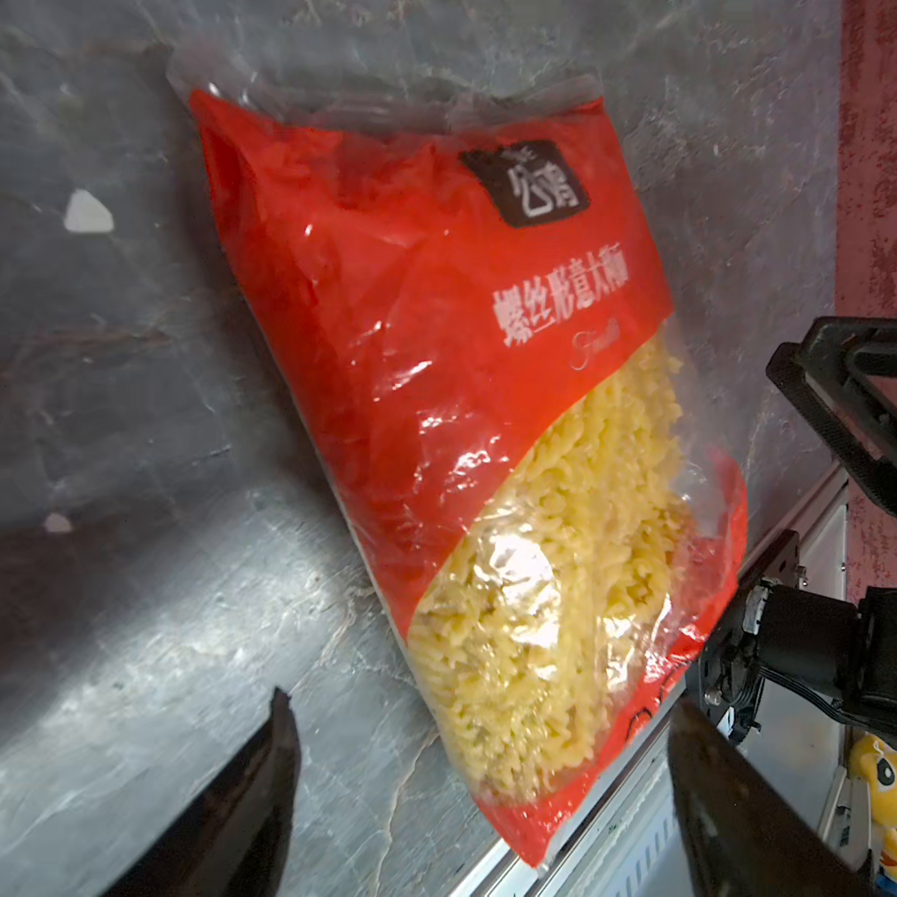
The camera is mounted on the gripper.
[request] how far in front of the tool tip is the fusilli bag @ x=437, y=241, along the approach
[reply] 2.5 inches
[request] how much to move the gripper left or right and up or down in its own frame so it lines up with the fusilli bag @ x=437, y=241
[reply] Left 0.4 inches, up 2.9 inches
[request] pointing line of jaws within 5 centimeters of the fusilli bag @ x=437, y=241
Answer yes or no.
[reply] No
